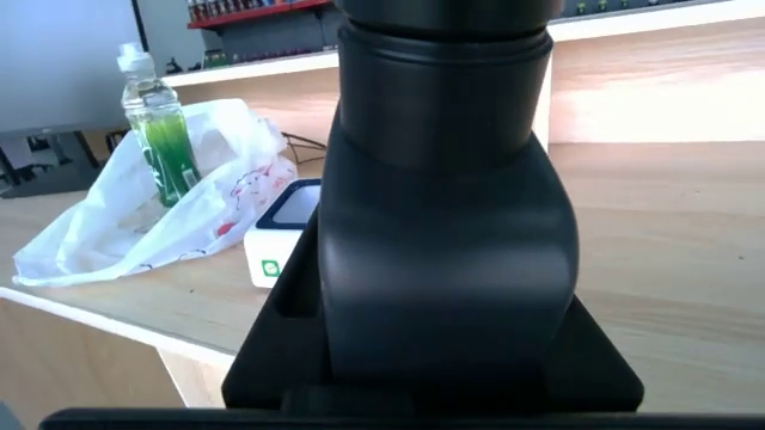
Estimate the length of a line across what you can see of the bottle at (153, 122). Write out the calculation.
True span ≈ 6.4 cm
Edges: (134, 130), (181, 112)
Span in pixels = √((181 - 134)² + (130 - 112)²) = 50 px
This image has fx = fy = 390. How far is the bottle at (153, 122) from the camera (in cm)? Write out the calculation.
Depth = focal length × true span / span in pixels = 390 × 6.4 / 50 = 49.9 cm
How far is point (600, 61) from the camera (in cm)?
49.8
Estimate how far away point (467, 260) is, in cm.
5.9
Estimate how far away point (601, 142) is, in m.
0.542
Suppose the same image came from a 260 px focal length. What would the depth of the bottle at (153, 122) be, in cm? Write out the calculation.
Depth = focal length × true span / span in pixels = 260 × 6.4 / 50 = 33.3 cm
